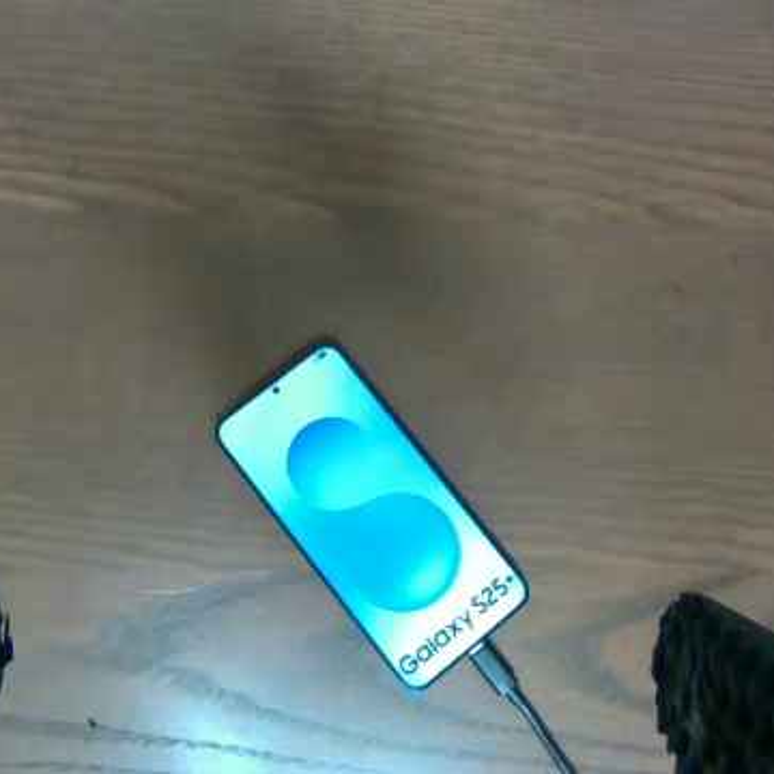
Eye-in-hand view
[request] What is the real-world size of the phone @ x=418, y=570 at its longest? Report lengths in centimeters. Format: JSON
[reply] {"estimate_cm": 15.9}
